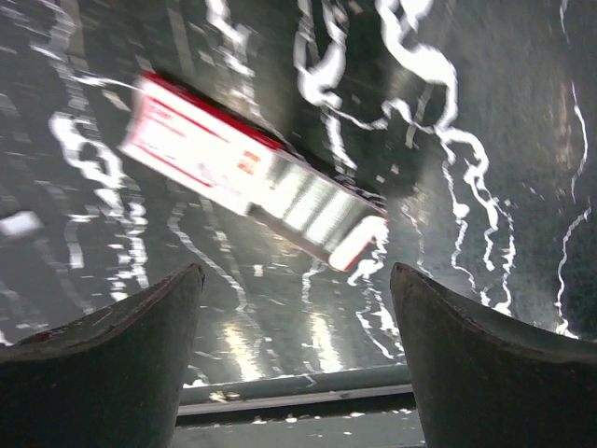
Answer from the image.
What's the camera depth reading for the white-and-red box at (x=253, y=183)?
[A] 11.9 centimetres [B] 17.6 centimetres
[B]
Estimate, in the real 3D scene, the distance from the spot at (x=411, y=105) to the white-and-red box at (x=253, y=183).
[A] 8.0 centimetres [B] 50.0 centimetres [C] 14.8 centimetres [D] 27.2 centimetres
[A]
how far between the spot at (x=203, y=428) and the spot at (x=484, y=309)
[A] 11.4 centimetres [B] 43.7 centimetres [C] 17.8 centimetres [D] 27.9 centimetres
[D]
